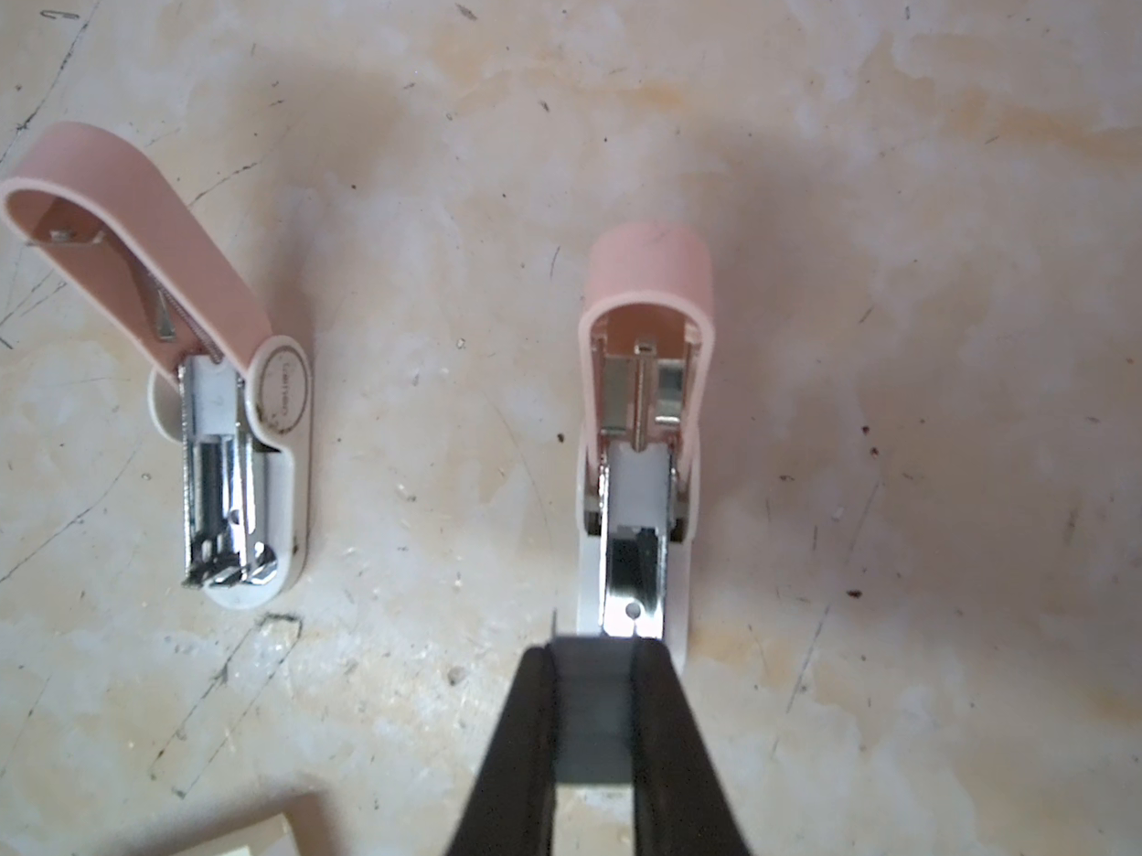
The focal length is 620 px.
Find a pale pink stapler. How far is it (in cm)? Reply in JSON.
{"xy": [87, 199], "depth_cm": 10.7}
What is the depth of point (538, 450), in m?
0.162
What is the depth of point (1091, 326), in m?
0.151
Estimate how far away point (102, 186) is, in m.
0.110
